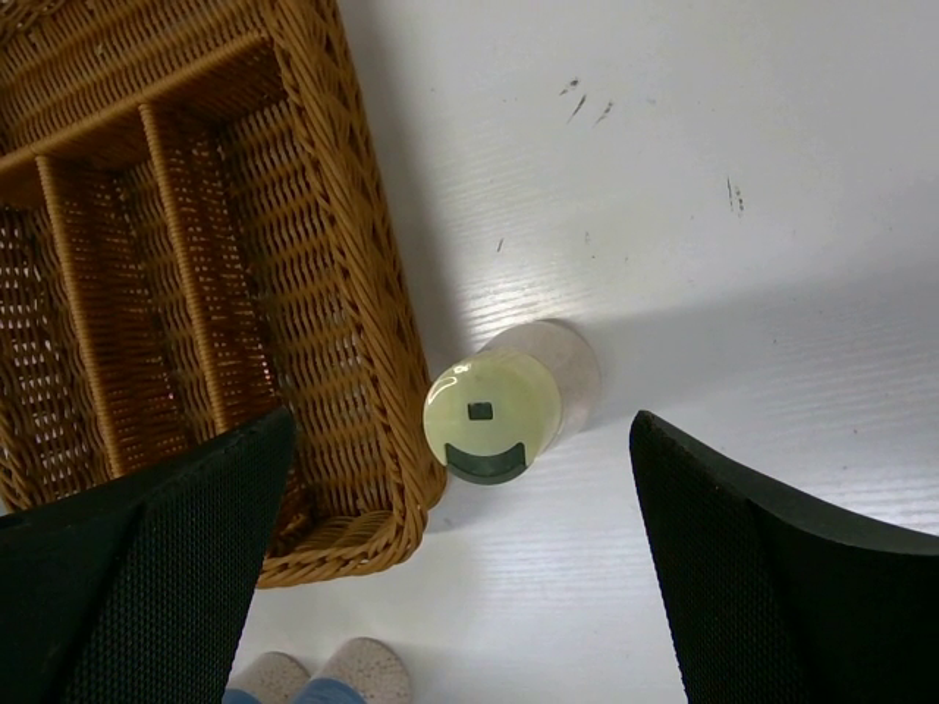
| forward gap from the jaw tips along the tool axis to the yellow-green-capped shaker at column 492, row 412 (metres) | 0.03 |
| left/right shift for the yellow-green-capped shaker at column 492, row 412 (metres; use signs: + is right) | 0.01 |
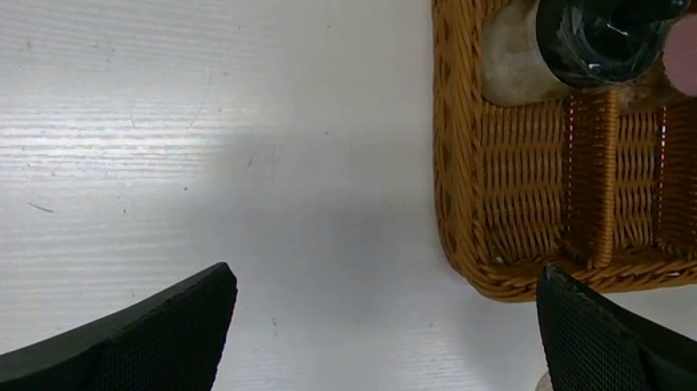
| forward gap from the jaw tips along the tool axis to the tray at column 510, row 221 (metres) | 0.15 |
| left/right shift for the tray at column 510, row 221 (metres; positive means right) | 0.08 |
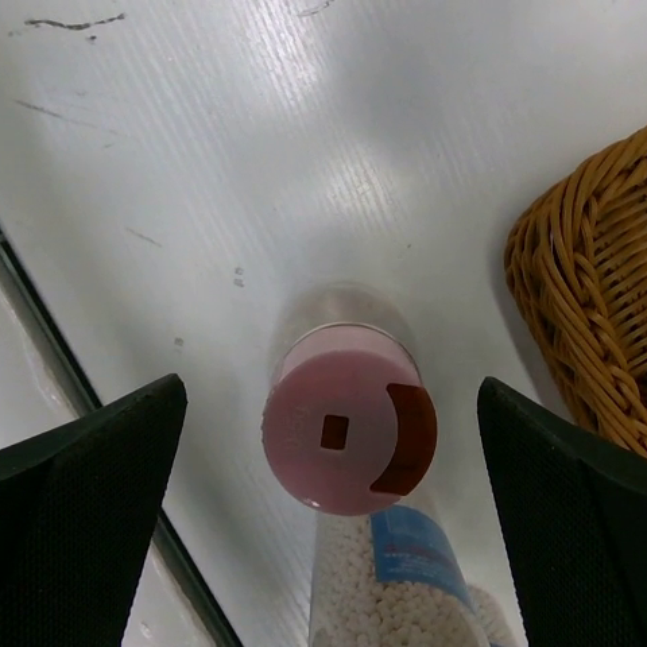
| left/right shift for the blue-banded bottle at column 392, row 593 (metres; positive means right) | 0.02 |
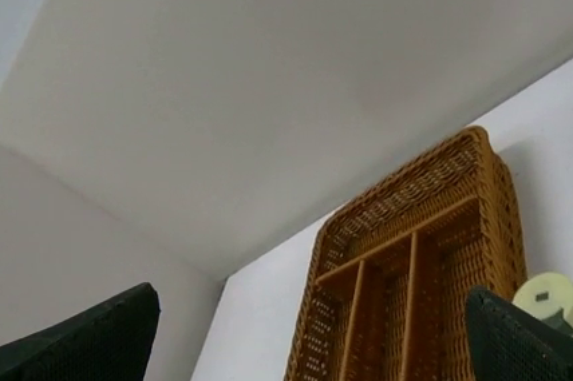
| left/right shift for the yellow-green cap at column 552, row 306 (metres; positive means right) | 0.15 |
